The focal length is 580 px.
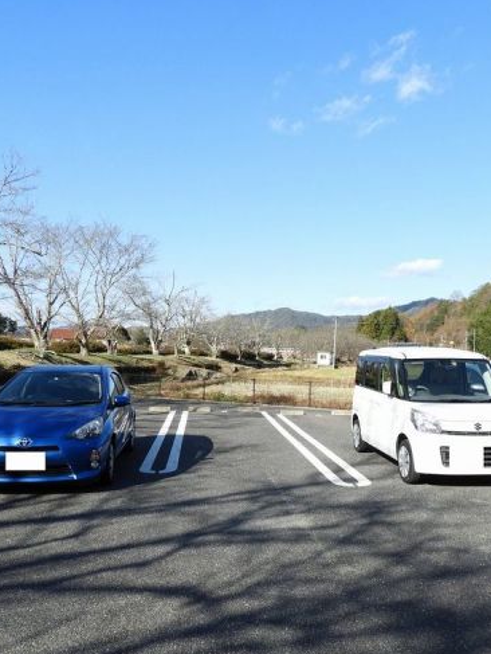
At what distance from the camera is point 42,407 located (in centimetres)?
641

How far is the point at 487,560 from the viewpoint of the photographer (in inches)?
162

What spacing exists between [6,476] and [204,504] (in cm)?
197

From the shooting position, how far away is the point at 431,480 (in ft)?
22.2

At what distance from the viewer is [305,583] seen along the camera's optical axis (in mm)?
3636

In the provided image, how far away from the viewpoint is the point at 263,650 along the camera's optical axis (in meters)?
2.78

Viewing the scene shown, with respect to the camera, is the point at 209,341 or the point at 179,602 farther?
the point at 209,341

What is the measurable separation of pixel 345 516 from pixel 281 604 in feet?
6.85

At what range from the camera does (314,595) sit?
136 inches

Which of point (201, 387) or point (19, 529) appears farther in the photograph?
point (201, 387)

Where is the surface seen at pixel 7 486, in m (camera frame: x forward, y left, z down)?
(6.16, 2.56, 1.72)

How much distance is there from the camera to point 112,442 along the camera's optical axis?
650 cm

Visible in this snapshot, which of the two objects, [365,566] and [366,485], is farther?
[366,485]

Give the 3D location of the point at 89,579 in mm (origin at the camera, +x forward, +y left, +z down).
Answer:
(3708, 1021, 1650)

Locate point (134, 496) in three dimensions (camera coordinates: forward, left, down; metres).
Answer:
(5.94, 1.15, 1.76)

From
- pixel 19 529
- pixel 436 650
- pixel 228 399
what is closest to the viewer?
pixel 436 650

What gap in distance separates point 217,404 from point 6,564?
14.7 meters

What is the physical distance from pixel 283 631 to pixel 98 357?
34805mm

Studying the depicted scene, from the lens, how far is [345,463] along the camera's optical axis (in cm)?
798

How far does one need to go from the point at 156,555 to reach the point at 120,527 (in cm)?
80

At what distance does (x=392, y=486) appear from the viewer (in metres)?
6.50

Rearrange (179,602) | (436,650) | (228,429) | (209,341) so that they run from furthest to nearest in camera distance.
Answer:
1. (209,341)
2. (228,429)
3. (179,602)
4. (436,650)

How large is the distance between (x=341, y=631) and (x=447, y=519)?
2.61 m
